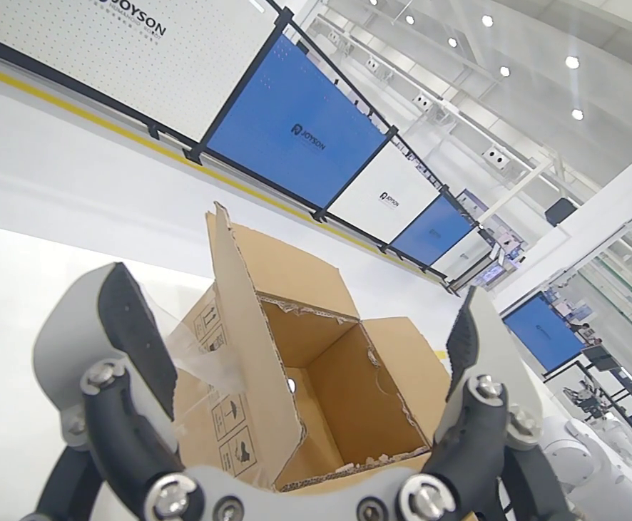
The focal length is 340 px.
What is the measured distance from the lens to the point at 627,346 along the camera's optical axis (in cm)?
581.8

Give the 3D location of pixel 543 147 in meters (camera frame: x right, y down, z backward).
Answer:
(4.089, -2.046, -6.251)

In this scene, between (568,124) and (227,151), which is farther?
(568,124)

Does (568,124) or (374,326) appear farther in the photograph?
(568,124)

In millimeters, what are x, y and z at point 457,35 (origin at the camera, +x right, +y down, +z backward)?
(2563, -4090, -6287)

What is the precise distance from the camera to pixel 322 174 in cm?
323.2

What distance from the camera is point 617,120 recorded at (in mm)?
5640

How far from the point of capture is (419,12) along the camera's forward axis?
6291mm

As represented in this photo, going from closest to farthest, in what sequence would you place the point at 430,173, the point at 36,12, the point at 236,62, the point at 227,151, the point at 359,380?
the point at 359,380, the point at 36,12, the point at 236,62, the point at 227,151, the point at 430,173

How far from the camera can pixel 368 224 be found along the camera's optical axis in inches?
160.99

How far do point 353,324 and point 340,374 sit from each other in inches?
3.59

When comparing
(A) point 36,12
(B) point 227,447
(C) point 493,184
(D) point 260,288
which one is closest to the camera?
(B) point 227,447

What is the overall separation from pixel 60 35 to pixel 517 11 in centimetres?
662.8

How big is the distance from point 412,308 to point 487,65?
16.875ft

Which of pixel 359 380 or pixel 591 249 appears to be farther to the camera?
pixel 591 249

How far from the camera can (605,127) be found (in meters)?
5.767

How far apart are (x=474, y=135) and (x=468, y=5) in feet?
6.993

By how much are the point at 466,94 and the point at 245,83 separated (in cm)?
580.3

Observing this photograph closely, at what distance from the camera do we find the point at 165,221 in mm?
1800

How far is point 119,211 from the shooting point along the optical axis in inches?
62.91

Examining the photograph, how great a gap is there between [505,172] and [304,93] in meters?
5.150

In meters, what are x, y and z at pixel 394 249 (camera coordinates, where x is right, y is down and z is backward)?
(1.059, -0.141, -4.691)

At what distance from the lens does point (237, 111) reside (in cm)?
247.0
